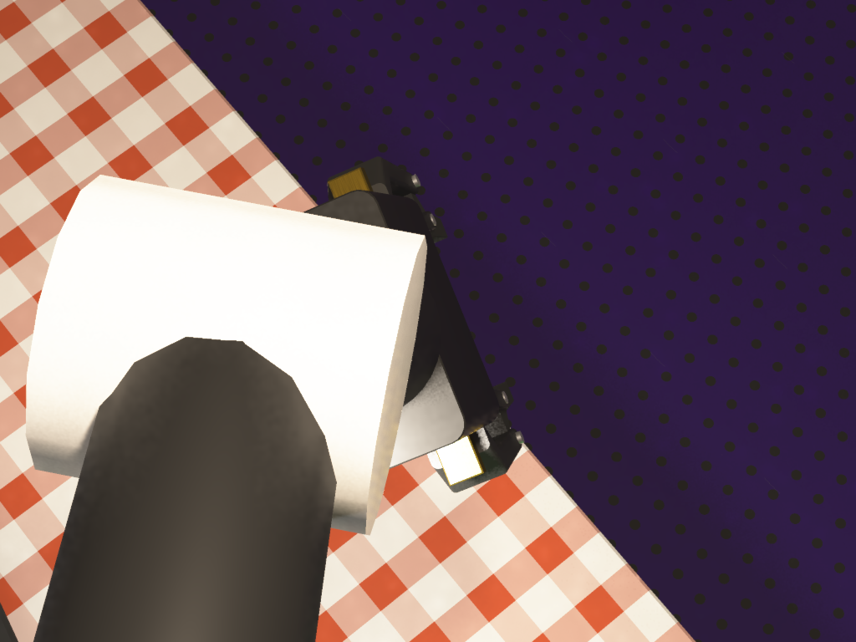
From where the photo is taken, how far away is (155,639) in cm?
31.4

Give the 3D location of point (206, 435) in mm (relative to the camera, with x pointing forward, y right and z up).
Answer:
(351, -43, -22)

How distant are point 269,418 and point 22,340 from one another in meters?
0.702

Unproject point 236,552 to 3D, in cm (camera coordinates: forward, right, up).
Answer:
(33.3, -3.5, -4.3)

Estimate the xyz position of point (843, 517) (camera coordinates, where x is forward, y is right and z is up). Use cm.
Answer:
(196.0, 45.0, -21.3)

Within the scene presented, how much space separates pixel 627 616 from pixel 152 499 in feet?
2.215

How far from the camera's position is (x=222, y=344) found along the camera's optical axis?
1.216 feet

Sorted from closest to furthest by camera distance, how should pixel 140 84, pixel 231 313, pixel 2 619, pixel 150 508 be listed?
pixel 150 508 → pixel 231 313 → pixel 2 619 → pixel 140 84

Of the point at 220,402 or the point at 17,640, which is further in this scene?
the point at 17,640

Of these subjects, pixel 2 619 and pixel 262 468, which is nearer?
pixel 262 468

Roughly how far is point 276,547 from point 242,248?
0.072m

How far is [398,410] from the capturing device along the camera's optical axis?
0.423 m

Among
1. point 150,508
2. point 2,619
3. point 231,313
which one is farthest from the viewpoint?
point 2,619

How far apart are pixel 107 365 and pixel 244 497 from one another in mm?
50

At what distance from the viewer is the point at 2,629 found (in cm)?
96.1

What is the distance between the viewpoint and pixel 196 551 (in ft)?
1.080

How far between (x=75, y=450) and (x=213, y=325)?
0.043 meters

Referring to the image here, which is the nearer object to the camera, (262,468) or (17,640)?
(262,468)

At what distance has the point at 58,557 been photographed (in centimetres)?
34.5

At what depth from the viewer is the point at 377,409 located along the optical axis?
14.59 inches

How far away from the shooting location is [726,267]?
2.061 m

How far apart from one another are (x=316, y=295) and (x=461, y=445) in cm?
21.4

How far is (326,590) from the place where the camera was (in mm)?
985
